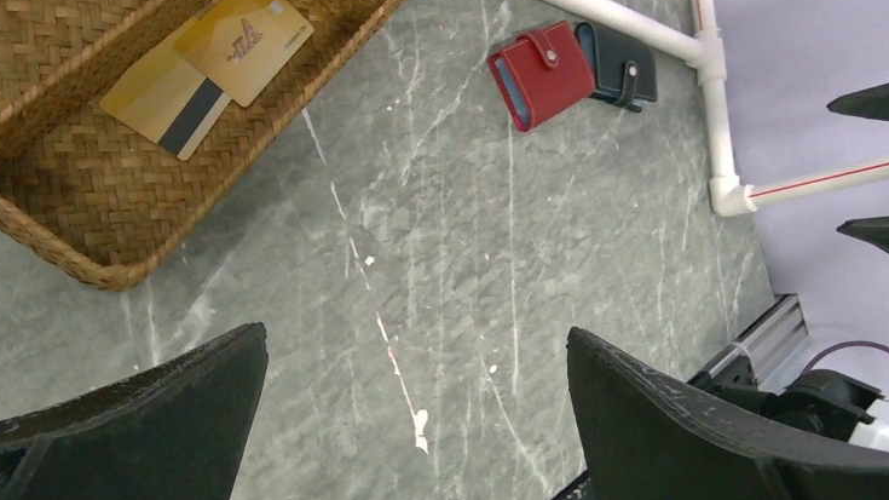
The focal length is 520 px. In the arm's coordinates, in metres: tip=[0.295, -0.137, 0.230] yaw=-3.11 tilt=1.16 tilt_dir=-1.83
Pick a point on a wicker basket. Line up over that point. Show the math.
Wicker basket: at (46, 166)
Going straight down, the gripper lands at: (234, 355)
Offset right in the picture ≈ -0.108 m
Offset up in the picture ≈ 0.098 m
Picture right, in the arm's axes = (cos(yaw), sin(yaw)) = (cos(-3.11), sin(-3.11)) = (-1.000, -0.032)
Picture up, in the arm's axes = (-sin(yaw), cos(yaw)) = (0.032, -1.000)
Move = offset right × picture right + offset up × picture up = -0.108 × (-1.000, -0.032) + 0.098 × (0.032, -1.000) = (0.111, -0.095) m
New position = tip + move = (0.295, -0.137) + (0.111, -0.095) = (0.406, -0.232) m
Length of the move = √(0.111² + (-0.095)²) = 0.146 m
Already lined up (within 0.02 m)? 0.146 ≥ 0.02, so no
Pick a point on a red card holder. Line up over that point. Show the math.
Red card holder: at (541, 72)
Going straight down, the gripper lands at: (234, 355)
Offset right in the picture ≈ 0.240 m
Offset up in the picture ≈ 0.261 m
Picture right, in the arm's axes = (cos(yaw), sin(yaw)) = (cos(-3.11), sin(-3.11)) = (-1.000, -0.032)
Picture up, in the arm's axes = (-sin(yaw), cos(yaw)) = (0.032, -1.000)
Move = offset right × picture right + offset up × picture up = 0.240 × (-1.000, -0.032) + 0.261 × (0.032, -1.000) = (-0.232, -0.269) m
New position = tip + move = (0.295, -0.137) + (-0.232, -0.269) = (0.063, -0.406) m
Length of the move = √((-0.232)² + (-0.269)²) = 0.355 m
Already lined up (within 0.02 m)? 0.355 ≥ 0.02, so no
